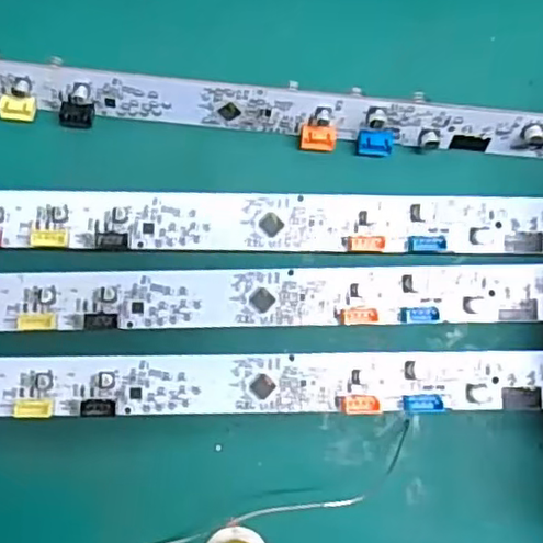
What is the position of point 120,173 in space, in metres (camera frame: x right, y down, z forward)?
(-0.061, -0.039, 0.279)

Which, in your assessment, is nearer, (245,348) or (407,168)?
(245,348)

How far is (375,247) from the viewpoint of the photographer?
265mm

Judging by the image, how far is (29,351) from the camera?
25.2 cm

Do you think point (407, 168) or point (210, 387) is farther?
point (407, 168)

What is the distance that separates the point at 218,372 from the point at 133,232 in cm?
6.1

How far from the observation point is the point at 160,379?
25.5 centimetres

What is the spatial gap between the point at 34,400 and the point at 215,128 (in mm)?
124

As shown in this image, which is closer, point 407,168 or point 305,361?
point 305,361

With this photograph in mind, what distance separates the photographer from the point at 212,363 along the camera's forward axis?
0.259 m

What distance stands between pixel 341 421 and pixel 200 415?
0.177 feet

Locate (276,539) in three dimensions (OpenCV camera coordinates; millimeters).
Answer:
(2, 100, 265)

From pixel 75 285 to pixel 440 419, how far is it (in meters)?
0.146

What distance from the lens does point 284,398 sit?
0.259m

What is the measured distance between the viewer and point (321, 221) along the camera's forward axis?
0.267 meters

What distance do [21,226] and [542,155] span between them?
20.5cm

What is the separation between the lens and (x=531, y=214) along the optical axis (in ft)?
0.903

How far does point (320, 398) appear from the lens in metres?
0.260

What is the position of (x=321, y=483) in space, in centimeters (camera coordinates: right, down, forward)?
(1.9, 8.0, 26.8)

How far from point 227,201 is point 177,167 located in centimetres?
3.0

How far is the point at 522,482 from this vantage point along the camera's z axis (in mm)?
274
